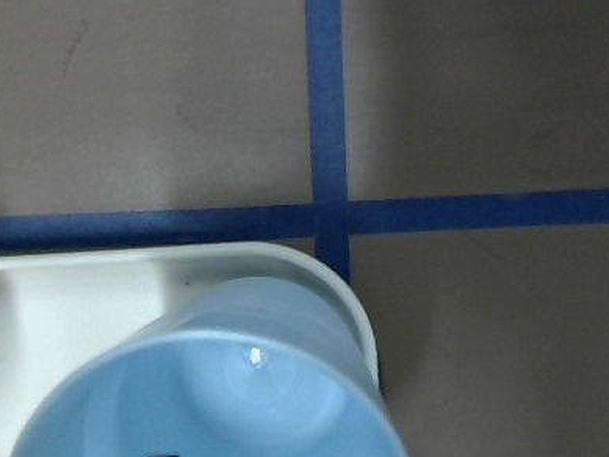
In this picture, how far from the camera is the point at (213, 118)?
About 0.204m.
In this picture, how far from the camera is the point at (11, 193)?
About 0.211m.
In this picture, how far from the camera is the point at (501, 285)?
About 0.209m.
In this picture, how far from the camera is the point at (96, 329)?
About 0.214m.
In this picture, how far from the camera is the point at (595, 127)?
About 0.200m.
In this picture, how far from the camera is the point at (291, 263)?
About 0.202m.
